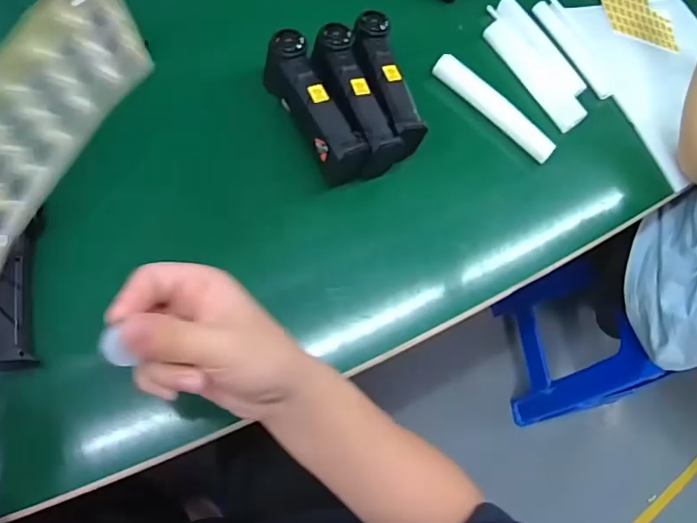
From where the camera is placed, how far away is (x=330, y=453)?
349 millimetres

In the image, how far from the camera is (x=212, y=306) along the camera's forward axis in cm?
31.3

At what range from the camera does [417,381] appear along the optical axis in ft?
3.819

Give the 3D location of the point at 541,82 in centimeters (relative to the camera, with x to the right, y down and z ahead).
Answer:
(24.4, -22.6, 62.0)

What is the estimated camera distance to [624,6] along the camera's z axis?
28.74 inches

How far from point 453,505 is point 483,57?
520 millimetres

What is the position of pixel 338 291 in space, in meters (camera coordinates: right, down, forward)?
(-0.013, 0.039, 0.686)

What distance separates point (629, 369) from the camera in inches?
35.54

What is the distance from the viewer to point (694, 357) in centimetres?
75.3

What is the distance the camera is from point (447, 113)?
1.951ft

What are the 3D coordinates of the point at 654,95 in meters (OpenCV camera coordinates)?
(0.463, -0.250, 0.684)

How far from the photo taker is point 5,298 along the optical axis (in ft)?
1.249

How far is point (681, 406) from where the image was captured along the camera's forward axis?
1.342 metres
